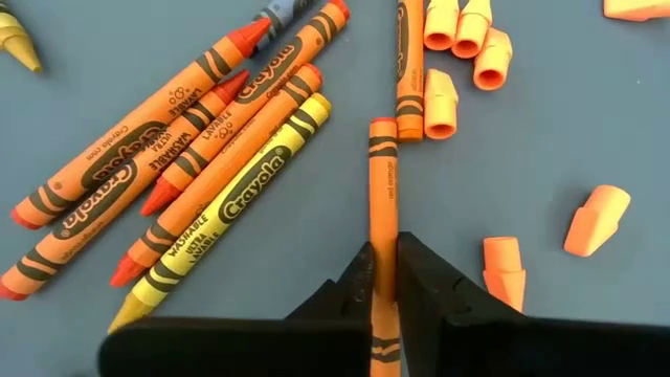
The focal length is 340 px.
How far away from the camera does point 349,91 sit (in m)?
0.114

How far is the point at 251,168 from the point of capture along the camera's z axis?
10.0 cm

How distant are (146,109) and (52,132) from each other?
35 mm

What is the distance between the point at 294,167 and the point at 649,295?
0.417 feet

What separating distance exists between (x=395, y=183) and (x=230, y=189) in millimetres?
50

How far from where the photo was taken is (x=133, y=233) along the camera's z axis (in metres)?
0.104

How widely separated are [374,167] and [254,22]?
5.7 cm

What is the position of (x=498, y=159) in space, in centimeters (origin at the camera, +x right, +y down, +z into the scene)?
(5.5, -1.1, 11.5)

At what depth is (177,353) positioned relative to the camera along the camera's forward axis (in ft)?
0.114

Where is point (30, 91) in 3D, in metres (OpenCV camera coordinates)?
(-0.097, -0.032, 0.106)

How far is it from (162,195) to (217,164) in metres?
0.018

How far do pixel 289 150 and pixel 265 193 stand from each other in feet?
0.054

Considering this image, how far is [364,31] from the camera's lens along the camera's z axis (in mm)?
117

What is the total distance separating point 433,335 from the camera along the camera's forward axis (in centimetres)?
6.2

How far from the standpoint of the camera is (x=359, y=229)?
10.9 centimetres

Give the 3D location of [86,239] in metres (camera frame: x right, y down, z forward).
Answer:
(-0.074, 0.014, 0.098)

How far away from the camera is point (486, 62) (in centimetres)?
10.9

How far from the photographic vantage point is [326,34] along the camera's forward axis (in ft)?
0.358
